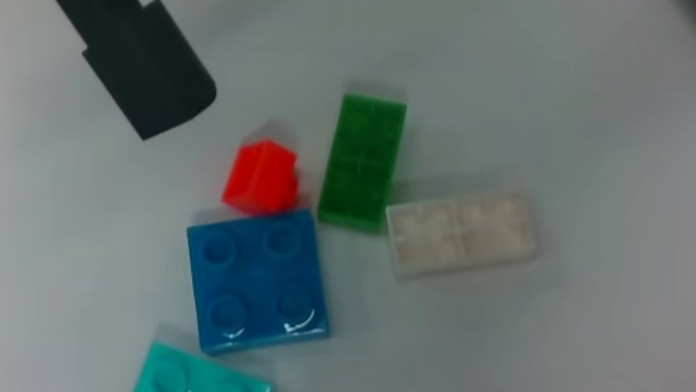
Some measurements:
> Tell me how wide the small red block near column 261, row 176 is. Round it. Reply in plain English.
The breadth of the small red block near column 261, row 176 is about 2 centimetres.
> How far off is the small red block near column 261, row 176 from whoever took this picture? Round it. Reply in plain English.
From where the picture was taken, the small red block near column 261, row 176 is about 21 centimetres away.
